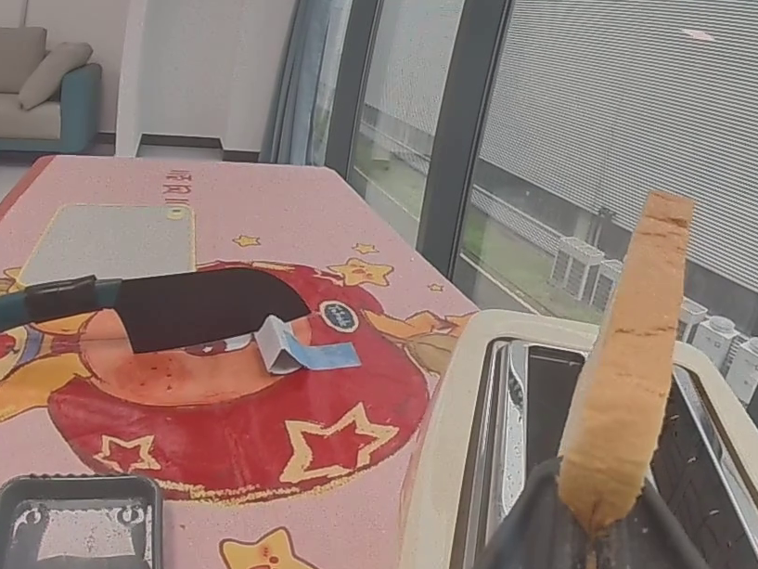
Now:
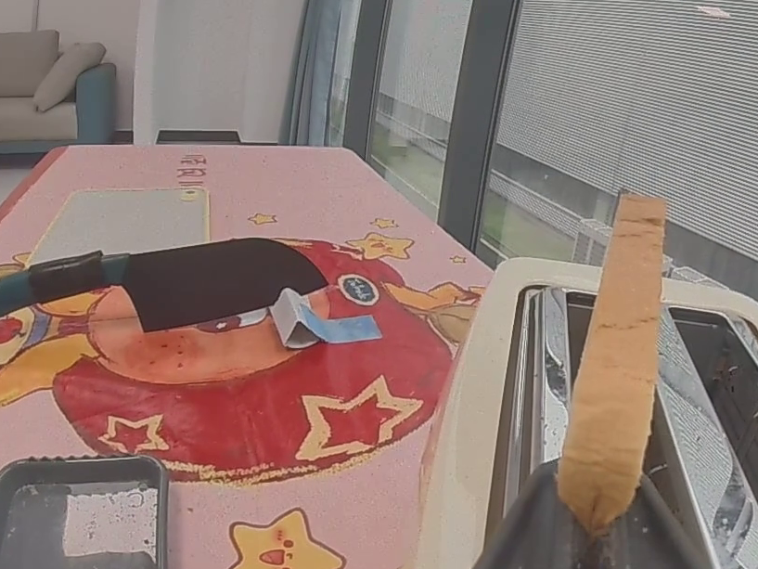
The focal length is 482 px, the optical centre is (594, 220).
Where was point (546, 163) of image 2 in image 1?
[529, 180]
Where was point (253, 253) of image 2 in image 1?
[239, 281]
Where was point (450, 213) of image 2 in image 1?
[431, 227]
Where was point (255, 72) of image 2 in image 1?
[243, 79]
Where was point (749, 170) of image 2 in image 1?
[728, 193]
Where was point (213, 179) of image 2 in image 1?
[198, 198]
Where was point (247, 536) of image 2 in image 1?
[235, 552]
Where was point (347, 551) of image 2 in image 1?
[328, 568]
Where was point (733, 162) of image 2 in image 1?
[713, 185]
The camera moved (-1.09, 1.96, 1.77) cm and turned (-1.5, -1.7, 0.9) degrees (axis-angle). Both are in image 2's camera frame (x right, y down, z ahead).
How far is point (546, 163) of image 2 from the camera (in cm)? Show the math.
In image 1: (529, 180)
Lens distortion: small
Corrected for the turn = (529, 180) rotated by (1.5, 1.7, -0.9) degrees = (543, 168)
Shift in y = 168 - 163 = 5 px, too small to triangulate
Estimated depth ≈ 167.9 cm
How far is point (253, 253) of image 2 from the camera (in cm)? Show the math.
In image 1: (239, 281)
Lens distortion: too large to triangulate
Estimated depth ≈ 35.0 cm
